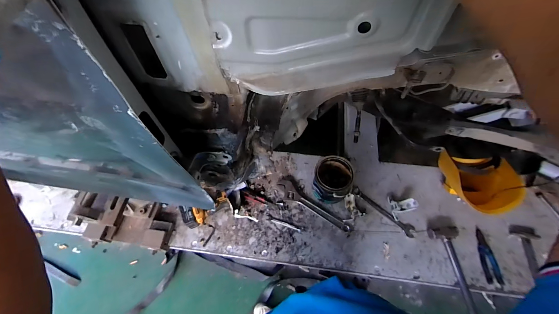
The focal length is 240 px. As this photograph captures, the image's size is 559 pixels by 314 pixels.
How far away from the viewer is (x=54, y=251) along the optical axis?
1558 mm

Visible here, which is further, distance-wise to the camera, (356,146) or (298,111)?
(356,146)

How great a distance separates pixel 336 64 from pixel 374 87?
51.5cm

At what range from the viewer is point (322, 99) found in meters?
0.752

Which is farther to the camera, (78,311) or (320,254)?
(78,311)

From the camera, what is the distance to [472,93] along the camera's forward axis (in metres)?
0.790

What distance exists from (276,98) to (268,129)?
98mm

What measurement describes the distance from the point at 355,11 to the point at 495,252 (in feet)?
3.803

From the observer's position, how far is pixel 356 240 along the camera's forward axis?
975 millimetres

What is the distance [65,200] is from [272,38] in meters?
1.368

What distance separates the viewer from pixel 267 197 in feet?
3.537

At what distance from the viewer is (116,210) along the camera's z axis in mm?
821

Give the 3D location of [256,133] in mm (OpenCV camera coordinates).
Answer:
(-55, -55, 570)

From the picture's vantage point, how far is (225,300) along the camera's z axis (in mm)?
1413

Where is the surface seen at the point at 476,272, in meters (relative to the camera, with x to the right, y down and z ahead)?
(0.760, 0.444, 0.915)

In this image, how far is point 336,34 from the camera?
0.237 metres

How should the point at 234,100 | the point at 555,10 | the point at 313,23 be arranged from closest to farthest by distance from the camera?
the point at 555,10 < the point at 313,23 < the point at 234,100

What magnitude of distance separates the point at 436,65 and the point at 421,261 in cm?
76.0

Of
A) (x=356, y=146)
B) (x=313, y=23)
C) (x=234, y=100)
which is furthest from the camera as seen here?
(x=356, y=146)

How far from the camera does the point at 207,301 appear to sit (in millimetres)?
1414

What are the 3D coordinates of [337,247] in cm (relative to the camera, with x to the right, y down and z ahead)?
(24.0, 37.7, 98.5)

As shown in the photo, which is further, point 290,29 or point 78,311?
point 78,311

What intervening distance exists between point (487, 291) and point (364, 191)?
55.9cm
